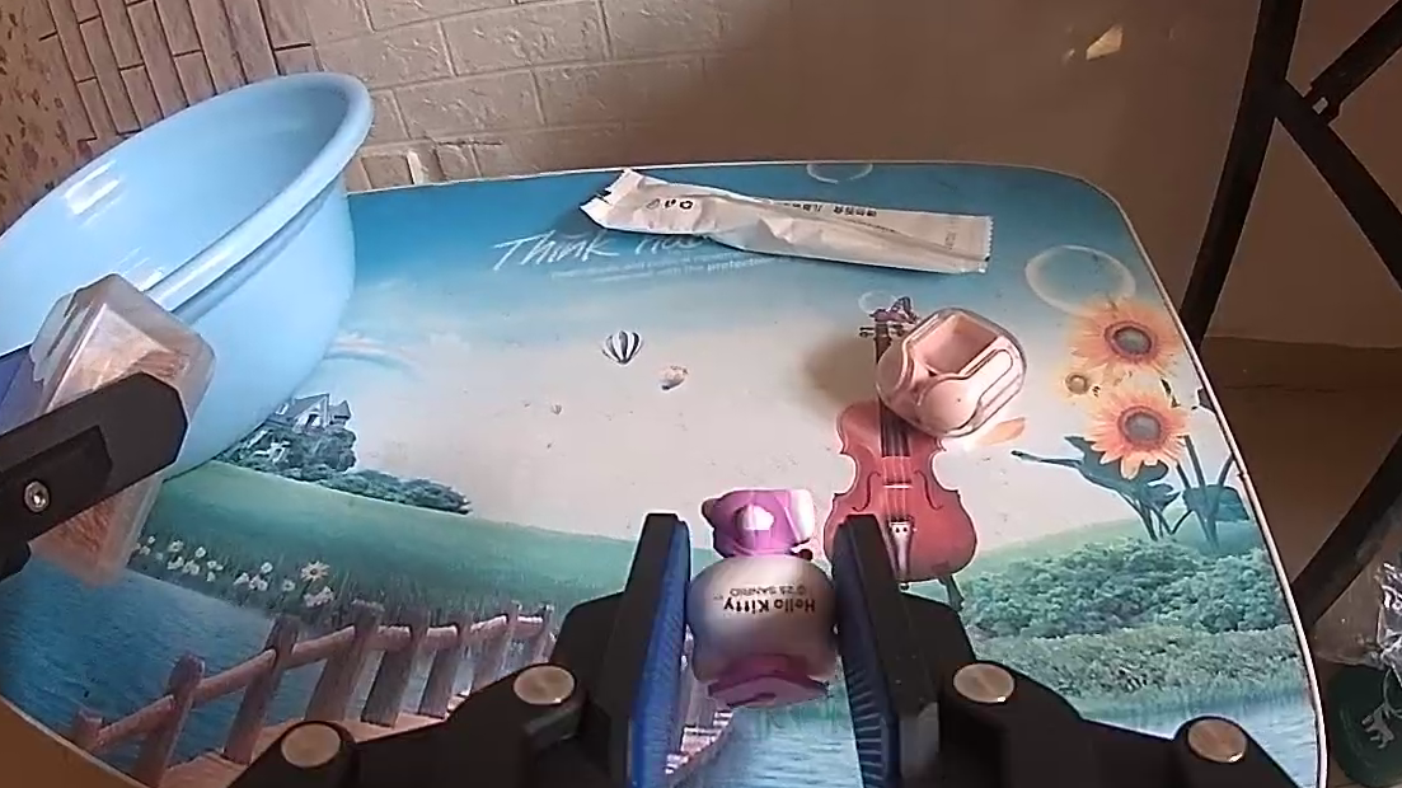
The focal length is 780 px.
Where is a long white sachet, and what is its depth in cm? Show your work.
Position in the image: (793, 224)
Edge pixels: (592, 199), (990, 250)
Span in the image = √((990 - 592)² + (250 - 199)²) = 401 px
True span ≈ 18.5 cm
Depth = focal length × true span / span in the image = 780 × 18.5 / 401 = 36.0 cm
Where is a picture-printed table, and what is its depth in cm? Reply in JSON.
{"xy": [526, 351], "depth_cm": 30.6}
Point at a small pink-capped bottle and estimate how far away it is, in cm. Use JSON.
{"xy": [762, 605], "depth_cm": 10.4}
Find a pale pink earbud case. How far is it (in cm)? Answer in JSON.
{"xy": [946, 376], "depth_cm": 24.1}
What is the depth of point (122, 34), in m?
0.81
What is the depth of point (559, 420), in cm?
27.4
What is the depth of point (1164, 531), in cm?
21.5
